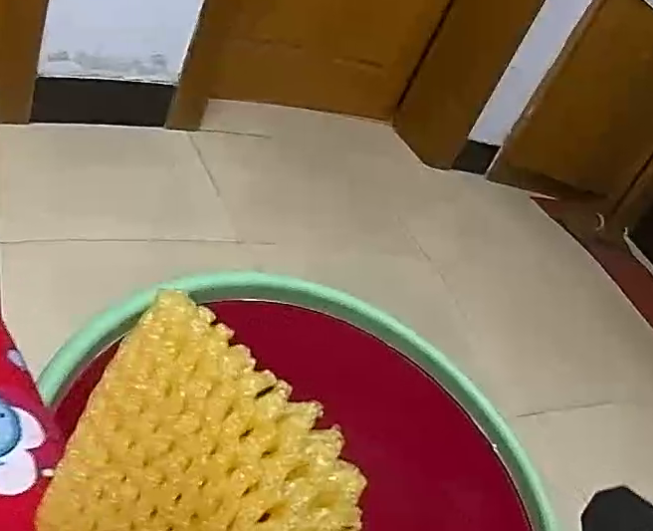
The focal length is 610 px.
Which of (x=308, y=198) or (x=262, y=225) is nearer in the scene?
(x=262, y=225)

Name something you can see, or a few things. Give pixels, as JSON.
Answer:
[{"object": "yellow foam net", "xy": [204, 494]}]

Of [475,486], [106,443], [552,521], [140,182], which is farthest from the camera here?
[140,182]

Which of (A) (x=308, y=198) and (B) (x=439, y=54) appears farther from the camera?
(B) (x=439, y=54)

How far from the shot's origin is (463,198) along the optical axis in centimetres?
192.4

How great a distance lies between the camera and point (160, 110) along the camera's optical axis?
1.505 metres

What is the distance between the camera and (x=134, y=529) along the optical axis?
0.407ft

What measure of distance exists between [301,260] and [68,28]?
2.501 feet

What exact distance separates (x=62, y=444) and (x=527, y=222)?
2015 mm

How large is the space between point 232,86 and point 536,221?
1.100m

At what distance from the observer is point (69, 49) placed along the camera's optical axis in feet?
4.224

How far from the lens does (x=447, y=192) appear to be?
1.914 metres

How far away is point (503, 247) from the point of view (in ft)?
5.845

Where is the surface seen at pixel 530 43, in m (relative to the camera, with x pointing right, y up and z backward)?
(0.646, 0.737, -1.807)

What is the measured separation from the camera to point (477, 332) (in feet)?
4.489

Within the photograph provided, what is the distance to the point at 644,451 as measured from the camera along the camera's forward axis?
129.9cm

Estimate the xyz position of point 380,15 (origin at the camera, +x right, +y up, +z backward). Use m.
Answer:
(0.181, 0.807, -1.844)

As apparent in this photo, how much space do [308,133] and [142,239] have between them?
31.69 inches
